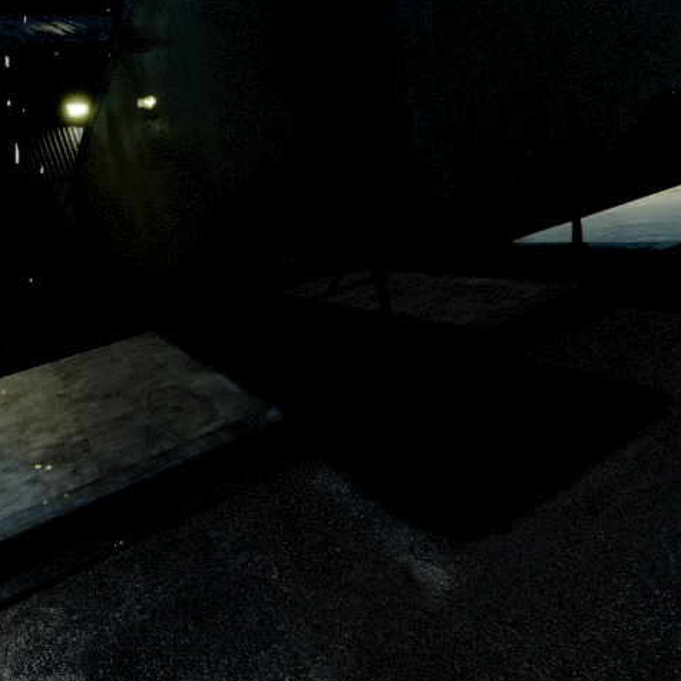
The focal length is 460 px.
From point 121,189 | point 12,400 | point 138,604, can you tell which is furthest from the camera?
point 121,189

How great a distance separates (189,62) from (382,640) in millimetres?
4397

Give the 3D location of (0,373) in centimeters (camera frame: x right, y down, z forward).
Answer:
(-831, 82, 1032)

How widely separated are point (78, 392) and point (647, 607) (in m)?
6.29

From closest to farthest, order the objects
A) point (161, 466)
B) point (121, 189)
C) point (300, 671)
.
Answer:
point (300, 671)
point (161, 466)
point (121, 189)

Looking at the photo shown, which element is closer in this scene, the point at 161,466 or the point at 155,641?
the point at 155,641

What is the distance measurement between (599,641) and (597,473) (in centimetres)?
141

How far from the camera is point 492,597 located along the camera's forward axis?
2.53m

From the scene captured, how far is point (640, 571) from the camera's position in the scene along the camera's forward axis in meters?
2.60

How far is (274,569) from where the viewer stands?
287 cm

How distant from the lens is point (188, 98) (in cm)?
410

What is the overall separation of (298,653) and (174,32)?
4.67 m

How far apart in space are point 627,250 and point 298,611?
845cm

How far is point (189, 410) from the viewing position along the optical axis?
4.81 m

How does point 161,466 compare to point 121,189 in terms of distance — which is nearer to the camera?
point 161,466

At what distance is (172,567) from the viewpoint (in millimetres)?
2982

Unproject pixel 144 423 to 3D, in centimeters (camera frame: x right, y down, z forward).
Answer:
(-213, 90, 466)

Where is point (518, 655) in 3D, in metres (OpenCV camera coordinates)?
(0.85, 1.54, 2.20)

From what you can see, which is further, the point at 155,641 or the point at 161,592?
the point at 161,592

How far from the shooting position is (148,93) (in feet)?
16.0

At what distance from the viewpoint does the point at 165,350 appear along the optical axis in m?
7.18

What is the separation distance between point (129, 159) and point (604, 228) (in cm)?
961

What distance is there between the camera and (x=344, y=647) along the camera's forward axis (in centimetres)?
231
